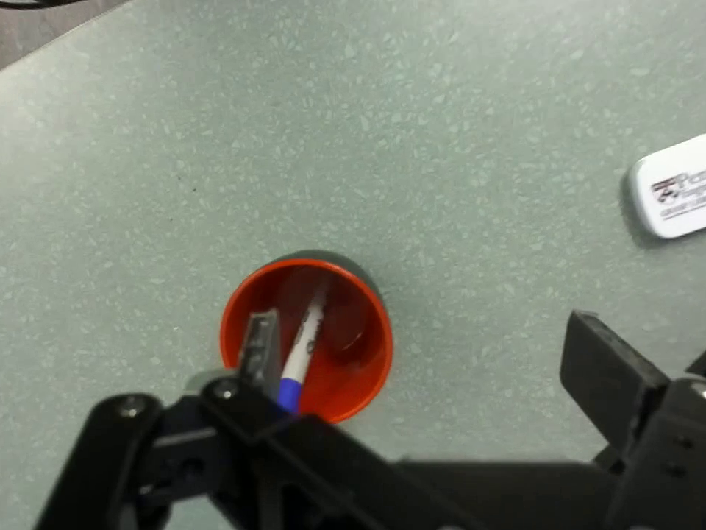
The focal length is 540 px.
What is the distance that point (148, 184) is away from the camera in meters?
0.349

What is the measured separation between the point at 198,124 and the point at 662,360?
32.5 centimetres

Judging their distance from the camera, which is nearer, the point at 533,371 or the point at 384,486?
the point at 384,486

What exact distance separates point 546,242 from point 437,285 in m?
0.070

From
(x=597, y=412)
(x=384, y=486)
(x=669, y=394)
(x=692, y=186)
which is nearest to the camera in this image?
(x=384, y=486)

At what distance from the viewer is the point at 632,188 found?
1.063ft

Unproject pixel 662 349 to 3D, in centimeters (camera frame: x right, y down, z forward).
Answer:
(18.8, 5.2, 34.4)

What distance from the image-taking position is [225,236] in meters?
0.352

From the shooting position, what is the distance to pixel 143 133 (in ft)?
1.129

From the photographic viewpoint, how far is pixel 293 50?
0.330 m

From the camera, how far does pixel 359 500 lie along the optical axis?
7.8 cm

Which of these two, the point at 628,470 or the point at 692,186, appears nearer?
the point at 628,470

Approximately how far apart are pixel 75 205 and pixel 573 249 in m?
0.324

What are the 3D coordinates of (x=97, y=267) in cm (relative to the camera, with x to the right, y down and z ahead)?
(-17.7, 0.2, 36.1)

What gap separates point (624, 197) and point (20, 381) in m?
0.424

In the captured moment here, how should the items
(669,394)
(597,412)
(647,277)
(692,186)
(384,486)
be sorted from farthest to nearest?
1. (647,277)
2. (692,186)
3. (597,412)
4. (669,394)
5. (384,486)

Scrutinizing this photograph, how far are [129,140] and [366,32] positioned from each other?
0.166m

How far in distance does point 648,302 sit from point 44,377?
0.408 meters

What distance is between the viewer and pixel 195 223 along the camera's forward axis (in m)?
0.352

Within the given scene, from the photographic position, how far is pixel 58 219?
1.172ft

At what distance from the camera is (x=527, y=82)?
12.82 inches

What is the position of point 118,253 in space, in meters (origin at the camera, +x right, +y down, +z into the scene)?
(-0.160, -0.008, 0.358)

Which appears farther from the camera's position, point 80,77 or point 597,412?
point 80,77
